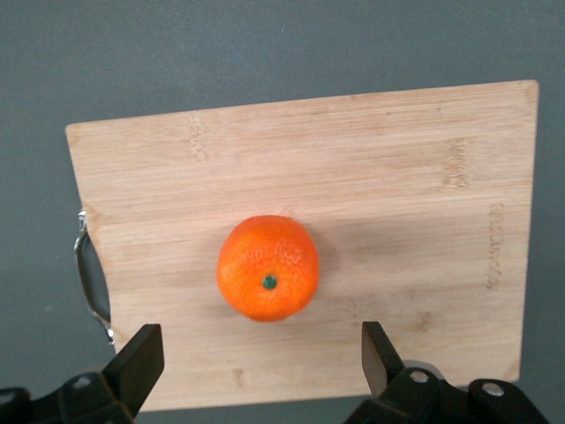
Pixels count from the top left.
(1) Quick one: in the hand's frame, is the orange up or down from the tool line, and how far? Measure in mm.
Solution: Up 27 mm.
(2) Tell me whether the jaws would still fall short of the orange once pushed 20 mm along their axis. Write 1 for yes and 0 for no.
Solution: 1
